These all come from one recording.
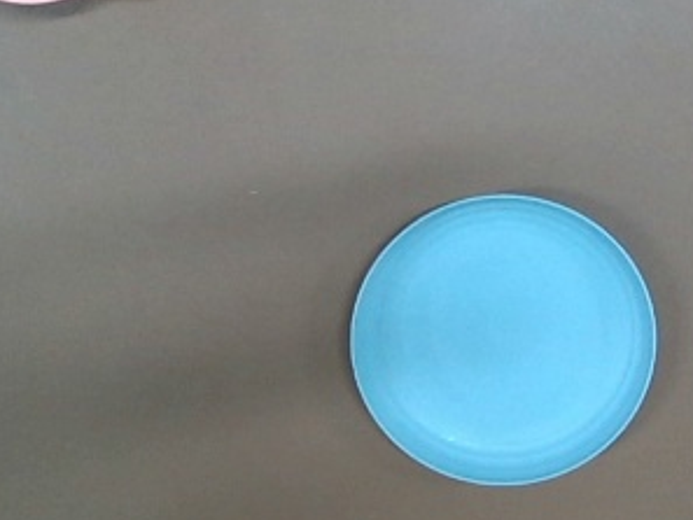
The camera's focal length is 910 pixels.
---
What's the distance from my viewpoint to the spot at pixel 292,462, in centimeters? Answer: 65.4 cm
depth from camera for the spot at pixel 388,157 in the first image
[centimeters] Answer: 59.0 cm
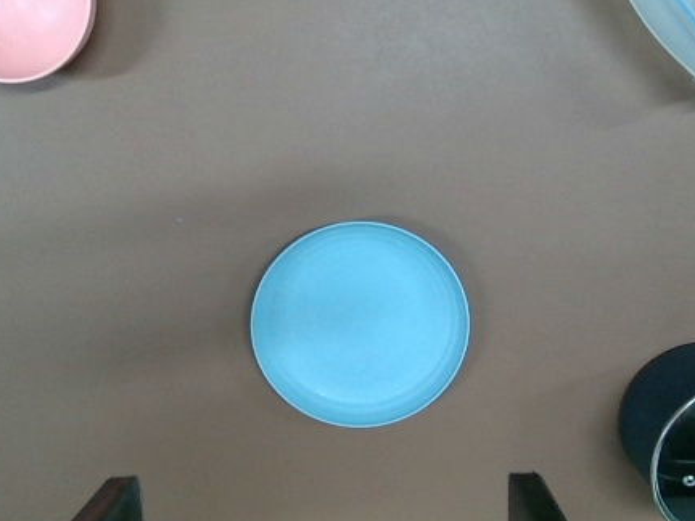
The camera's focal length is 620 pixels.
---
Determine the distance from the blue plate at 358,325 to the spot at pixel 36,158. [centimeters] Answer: 32.6 cm
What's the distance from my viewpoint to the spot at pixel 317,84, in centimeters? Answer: 53.7 cm
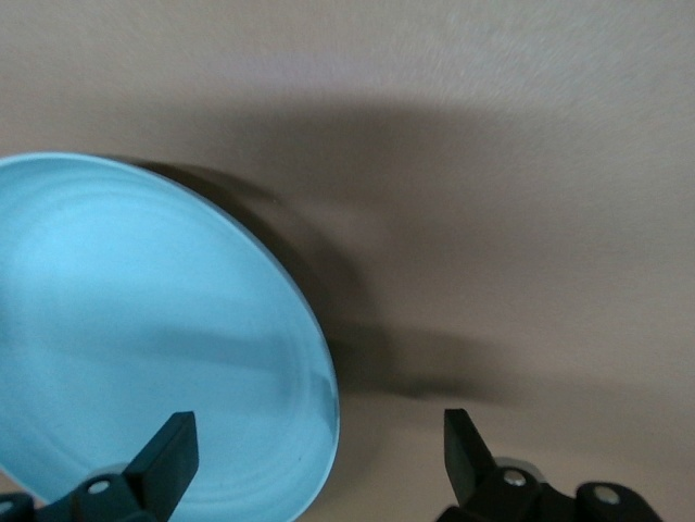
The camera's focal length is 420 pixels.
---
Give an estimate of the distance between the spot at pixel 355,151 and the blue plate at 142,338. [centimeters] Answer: 13.6 cm
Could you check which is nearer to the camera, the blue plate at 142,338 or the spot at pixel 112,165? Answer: the spot at pixel 112,165
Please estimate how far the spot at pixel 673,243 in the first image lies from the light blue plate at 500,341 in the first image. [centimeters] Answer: 13.3 cm
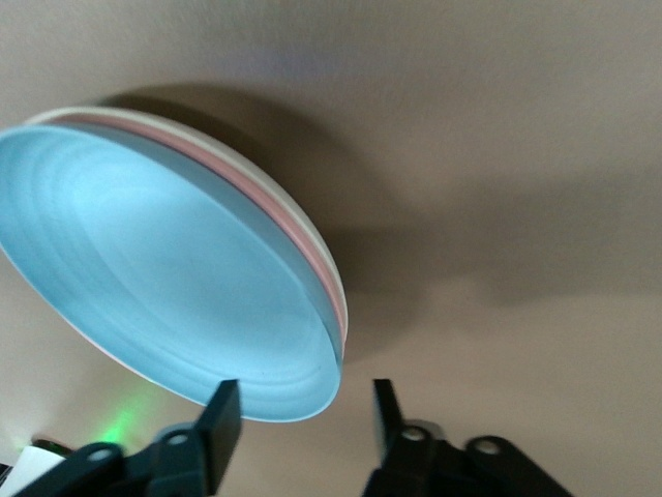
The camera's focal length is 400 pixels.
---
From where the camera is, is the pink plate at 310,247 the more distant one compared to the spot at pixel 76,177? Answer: no
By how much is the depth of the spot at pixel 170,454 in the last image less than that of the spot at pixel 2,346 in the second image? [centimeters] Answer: 49.9 cm
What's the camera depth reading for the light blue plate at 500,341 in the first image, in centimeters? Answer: 60.6 cm
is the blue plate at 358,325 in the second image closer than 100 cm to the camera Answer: yes
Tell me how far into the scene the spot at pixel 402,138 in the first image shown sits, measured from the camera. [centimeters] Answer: 58.6 cm
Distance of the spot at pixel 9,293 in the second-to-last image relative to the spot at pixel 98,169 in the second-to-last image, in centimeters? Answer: 9.1 cm
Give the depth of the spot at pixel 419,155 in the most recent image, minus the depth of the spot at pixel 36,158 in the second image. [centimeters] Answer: -39.3 cm
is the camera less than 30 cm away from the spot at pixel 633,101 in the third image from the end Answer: no
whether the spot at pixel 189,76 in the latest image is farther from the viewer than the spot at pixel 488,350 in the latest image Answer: no
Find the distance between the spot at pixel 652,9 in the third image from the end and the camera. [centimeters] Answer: 48.1 cm
